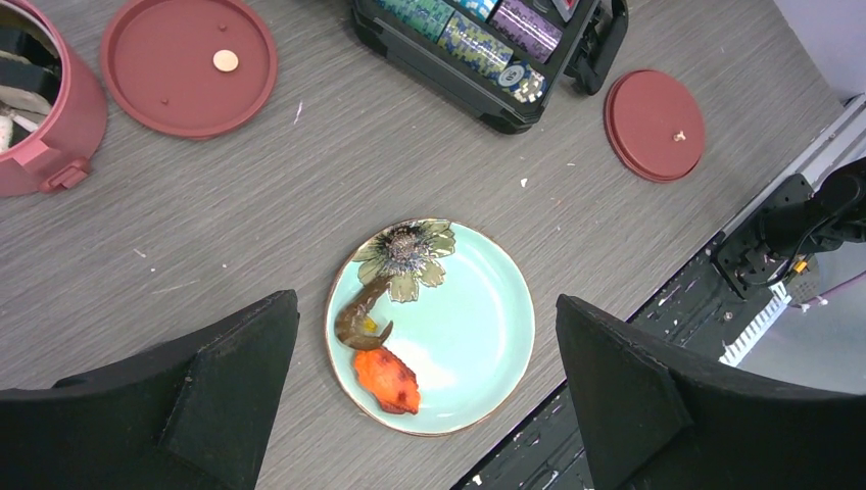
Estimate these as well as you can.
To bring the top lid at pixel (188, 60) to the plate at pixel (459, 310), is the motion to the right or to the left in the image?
Right.
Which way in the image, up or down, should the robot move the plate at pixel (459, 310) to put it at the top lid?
Up.
